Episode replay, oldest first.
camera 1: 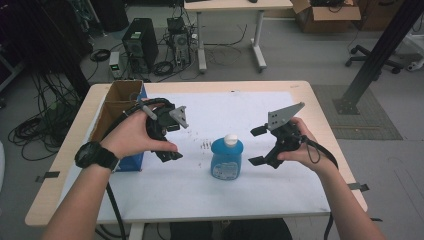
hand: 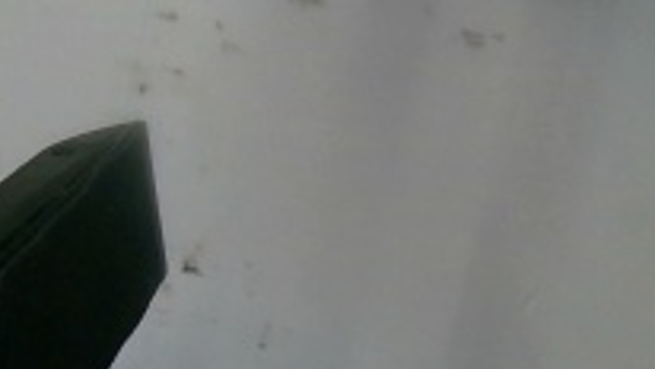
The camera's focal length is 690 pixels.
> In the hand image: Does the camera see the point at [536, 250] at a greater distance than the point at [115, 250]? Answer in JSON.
{"estimate": true}
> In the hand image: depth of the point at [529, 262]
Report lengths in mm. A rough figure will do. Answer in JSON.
{"estimate_mm": 252}
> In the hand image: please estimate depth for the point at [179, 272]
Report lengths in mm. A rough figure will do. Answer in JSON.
{"estimate_mm": 290}
